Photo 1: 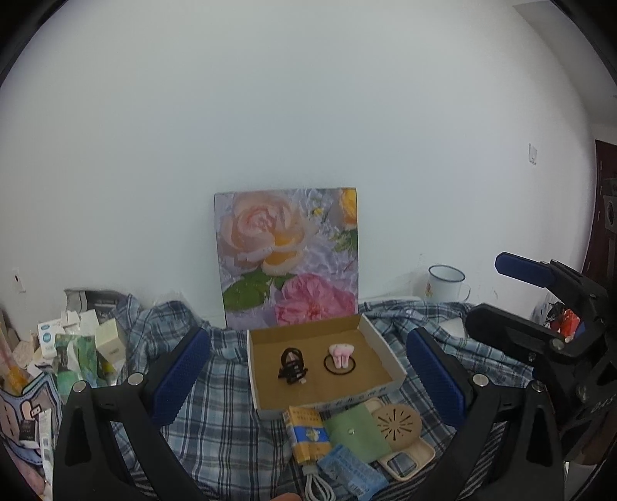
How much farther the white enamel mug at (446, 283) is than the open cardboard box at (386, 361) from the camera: 13.2 cm.
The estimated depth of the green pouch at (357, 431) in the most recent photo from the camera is 25.2 cm.
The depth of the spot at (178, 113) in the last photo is 36.7 cm.
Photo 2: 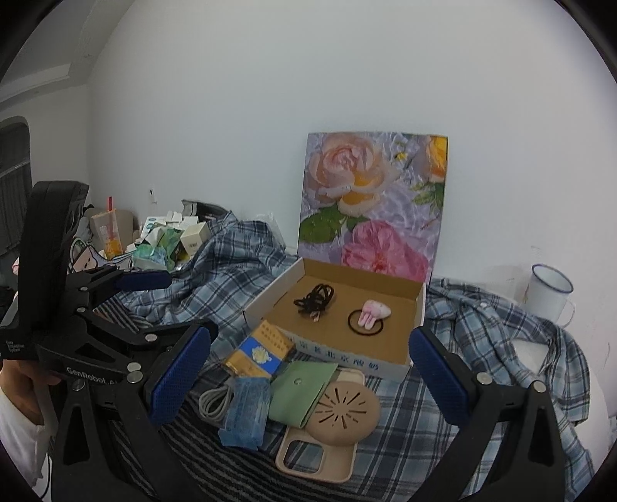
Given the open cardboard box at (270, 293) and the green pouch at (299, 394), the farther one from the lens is the open cardboard box.
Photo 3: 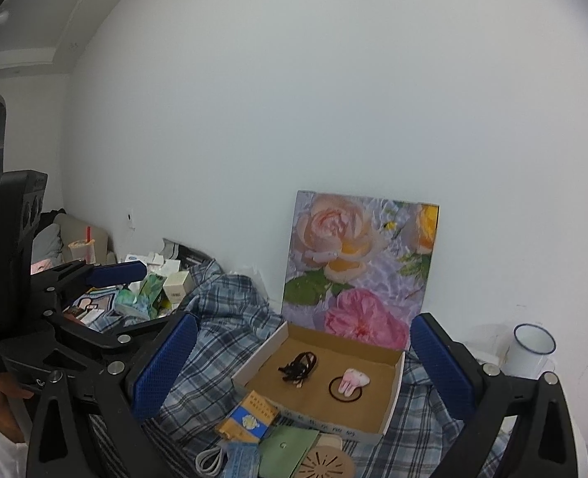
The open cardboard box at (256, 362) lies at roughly 39.9 cm from the camera.
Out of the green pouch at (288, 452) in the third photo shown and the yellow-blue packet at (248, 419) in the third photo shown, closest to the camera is the green pouch.
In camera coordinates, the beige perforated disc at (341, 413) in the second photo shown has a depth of 19.9 cm.
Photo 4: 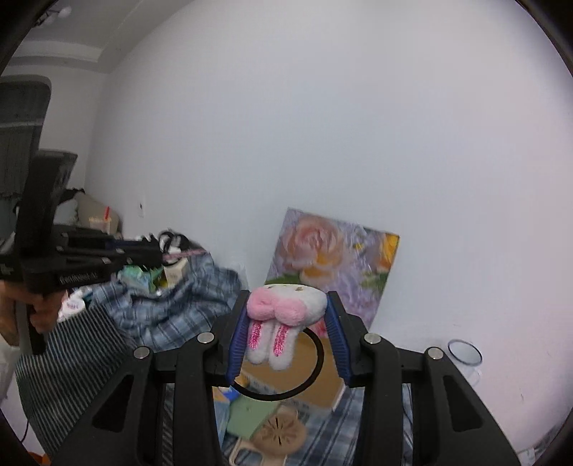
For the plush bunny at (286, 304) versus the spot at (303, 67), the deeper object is the spot at (303, 67).
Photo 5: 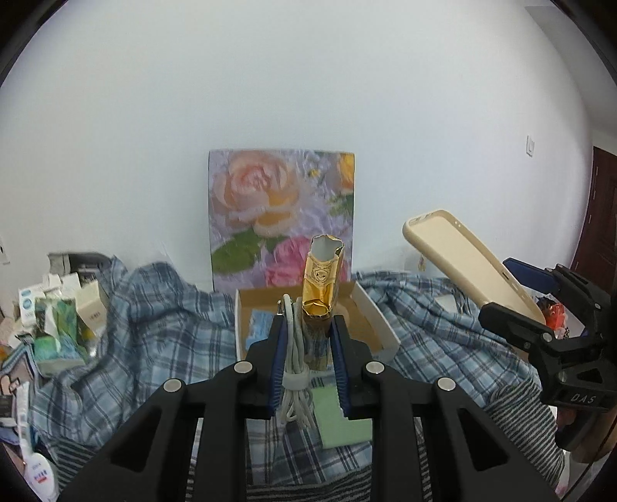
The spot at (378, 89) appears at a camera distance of 42.6 cm.
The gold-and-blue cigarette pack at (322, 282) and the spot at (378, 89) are 53.1 cm apart.
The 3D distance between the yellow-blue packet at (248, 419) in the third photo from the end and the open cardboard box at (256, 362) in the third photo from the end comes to 13.0 cm.
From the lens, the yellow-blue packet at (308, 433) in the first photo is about 24.0 cm away.
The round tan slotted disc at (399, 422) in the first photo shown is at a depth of 25.5 cm.
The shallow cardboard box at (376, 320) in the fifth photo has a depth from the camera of 40.1 cm.
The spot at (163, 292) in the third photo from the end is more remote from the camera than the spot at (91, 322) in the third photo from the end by 16.5 cm.
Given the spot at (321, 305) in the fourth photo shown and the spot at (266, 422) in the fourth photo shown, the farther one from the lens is the spot at (266, 422) in the fourth photo shown.
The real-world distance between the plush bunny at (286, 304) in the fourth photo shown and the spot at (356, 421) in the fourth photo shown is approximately 35.4 cm.
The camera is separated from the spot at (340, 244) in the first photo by 49.8 cm.
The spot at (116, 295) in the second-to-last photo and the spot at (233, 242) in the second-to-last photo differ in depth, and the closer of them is the spot at (116, 295) in the second-to-last photo.
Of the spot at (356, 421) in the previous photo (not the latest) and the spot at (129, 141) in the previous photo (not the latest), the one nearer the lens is the spot at (356, 421) in the previous photo (not the latest).
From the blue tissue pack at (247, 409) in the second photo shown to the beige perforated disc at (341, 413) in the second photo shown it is 9.3 cm.
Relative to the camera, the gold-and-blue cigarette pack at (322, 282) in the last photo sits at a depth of 11.7 cm.
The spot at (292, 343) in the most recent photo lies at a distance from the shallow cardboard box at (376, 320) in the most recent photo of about 32.2 cm.
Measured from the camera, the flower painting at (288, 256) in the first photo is 48.3 cm away.
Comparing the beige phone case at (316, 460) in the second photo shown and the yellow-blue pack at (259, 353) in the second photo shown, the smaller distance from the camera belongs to the beige phone case.
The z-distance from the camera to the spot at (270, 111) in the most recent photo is 40.0 cm.
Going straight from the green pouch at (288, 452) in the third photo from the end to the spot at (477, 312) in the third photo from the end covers 45.0 cm.
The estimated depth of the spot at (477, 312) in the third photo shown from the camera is 41.8 cm.
